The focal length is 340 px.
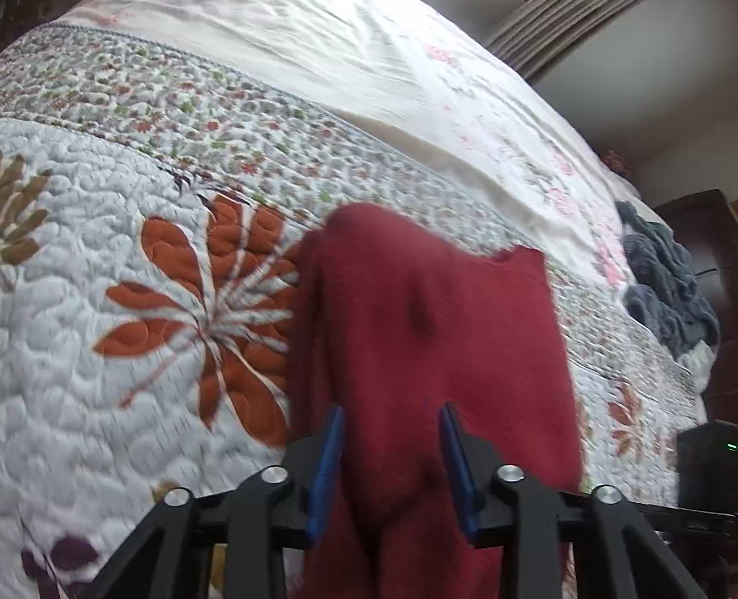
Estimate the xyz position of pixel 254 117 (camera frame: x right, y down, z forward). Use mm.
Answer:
(-104, -165, 257)

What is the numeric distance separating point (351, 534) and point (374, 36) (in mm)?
684

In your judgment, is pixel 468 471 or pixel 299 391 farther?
pixel 299 391

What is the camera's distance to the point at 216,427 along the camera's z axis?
149 millimetres

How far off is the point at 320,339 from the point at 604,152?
2105mm

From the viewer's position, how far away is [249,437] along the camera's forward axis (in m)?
0.157

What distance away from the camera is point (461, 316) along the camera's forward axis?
0.683 ft

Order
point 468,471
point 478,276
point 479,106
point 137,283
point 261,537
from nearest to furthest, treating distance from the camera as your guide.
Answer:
point 261,537 < point 468,471 < point 137,283 < point 478,276 < point 479,106

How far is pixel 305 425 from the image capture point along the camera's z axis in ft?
0.541

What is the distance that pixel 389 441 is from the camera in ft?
0.471

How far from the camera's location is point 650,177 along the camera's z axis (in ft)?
4.512

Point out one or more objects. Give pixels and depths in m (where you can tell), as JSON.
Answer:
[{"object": "quilt", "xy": [91, 380]}, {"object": "small-floral border band", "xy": [172, 101]}, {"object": "pale wrinkled sheet", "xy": [364, 53], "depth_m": 0.430}]

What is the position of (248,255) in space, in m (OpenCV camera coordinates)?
(-0.076, -0.028, 0.202)

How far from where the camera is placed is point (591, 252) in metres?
0.561

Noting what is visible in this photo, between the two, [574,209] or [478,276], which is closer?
[478,276]

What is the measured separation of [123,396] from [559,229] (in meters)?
0.626

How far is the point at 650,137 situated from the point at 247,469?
2.341 meters

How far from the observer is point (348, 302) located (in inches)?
7.23
